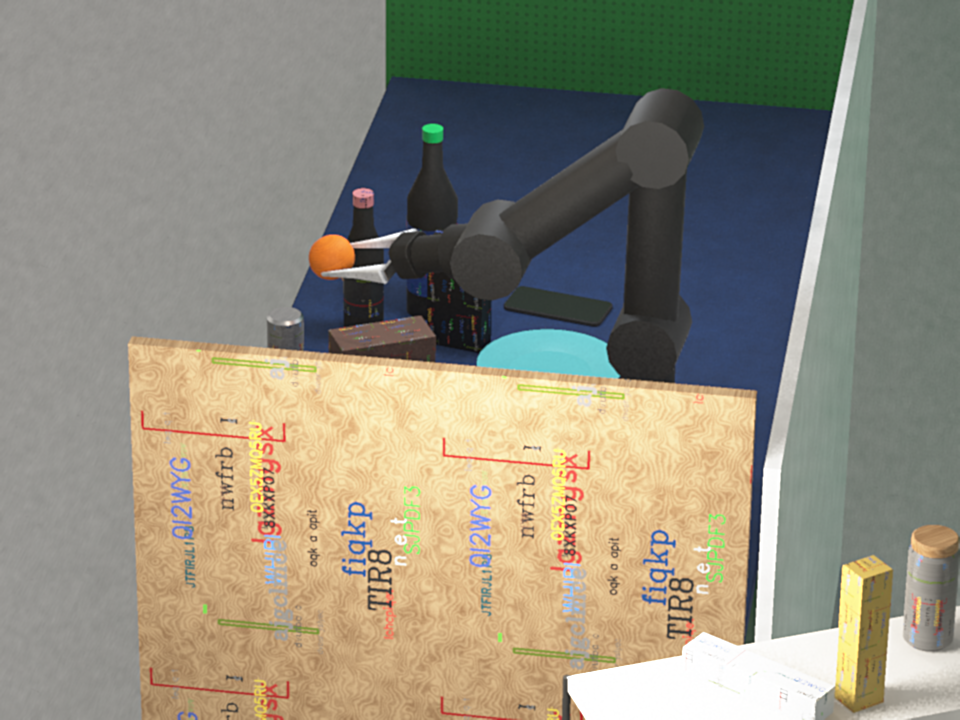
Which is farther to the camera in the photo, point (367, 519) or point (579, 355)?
point (579, 355)

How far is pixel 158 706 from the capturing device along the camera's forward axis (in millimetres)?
5159

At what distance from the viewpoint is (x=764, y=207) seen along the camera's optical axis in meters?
6.242

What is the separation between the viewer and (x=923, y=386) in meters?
7.586

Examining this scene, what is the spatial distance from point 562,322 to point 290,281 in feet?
6.924

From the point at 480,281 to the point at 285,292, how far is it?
8.562ft

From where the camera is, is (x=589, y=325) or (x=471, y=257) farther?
(x=589, y=325)

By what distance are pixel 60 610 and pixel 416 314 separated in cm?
124.7

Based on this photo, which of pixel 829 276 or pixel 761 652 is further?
pixel 829 276

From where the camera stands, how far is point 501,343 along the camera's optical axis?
580.4 centimetres

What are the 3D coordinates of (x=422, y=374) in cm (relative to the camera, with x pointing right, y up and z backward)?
(-7.1, -1.8, -485.7)

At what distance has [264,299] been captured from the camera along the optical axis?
7.870 m

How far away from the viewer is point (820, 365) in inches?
221.62

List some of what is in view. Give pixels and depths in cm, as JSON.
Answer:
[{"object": "bottle", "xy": [359, 292], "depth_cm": 579.4}]

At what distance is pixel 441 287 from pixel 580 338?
223 millimetres

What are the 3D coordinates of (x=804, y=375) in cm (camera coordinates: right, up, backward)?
(43.1, -2.1, -521.5)

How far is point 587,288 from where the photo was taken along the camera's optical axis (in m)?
5.991

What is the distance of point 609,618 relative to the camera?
498.3 centimetres
